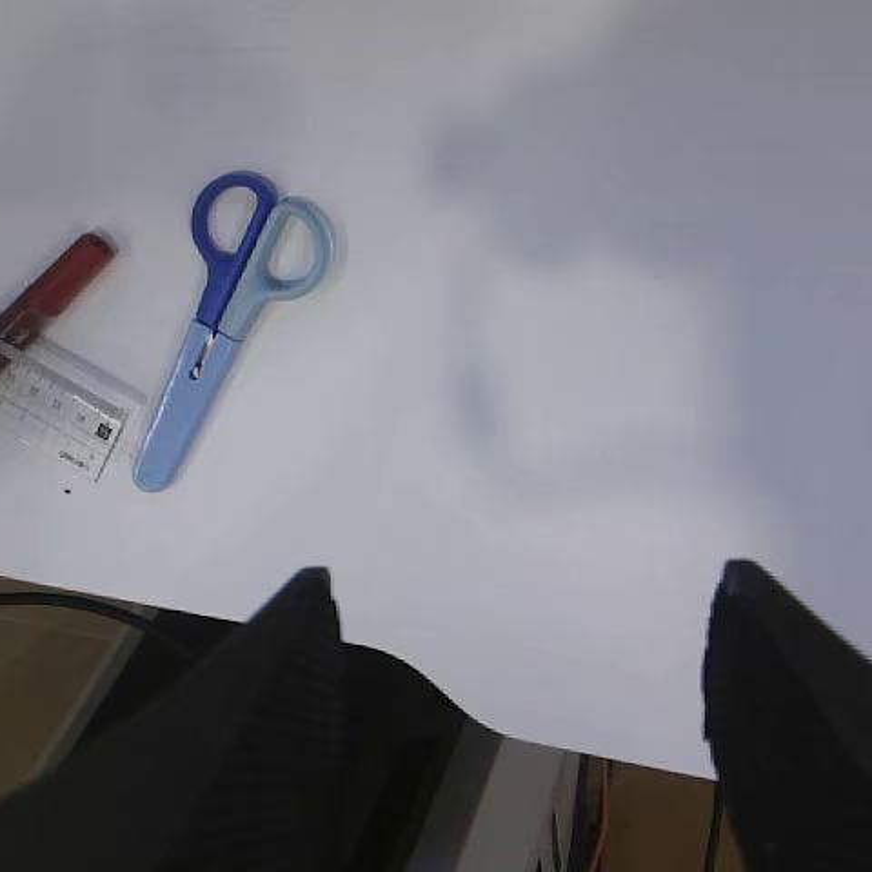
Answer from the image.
Prompt: If I poke the blue scissors on its right side, will it slide toward the centre of the photo?
Response: No.

Prompt: Should a rope on the blue scissors be pulled leftwards to centre it in the frame?
Response: No.

